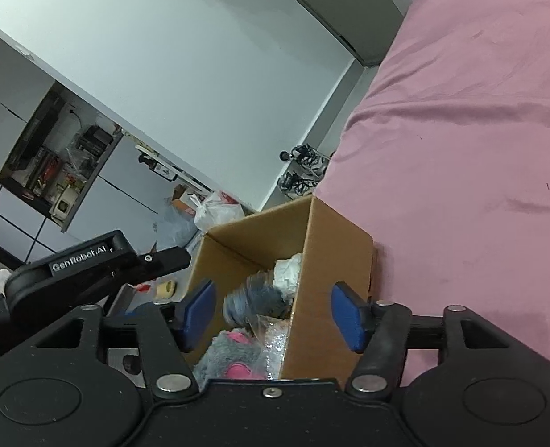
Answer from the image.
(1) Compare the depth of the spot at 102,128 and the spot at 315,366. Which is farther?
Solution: The spot at 102,128
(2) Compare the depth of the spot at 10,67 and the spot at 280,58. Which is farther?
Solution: The spot at 10,67
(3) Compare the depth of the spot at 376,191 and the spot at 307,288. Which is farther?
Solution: The spot at 376,191
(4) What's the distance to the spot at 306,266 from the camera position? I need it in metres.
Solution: Approx. 0.22 m
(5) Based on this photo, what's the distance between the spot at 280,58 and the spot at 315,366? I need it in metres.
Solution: Approx. 1.38 m
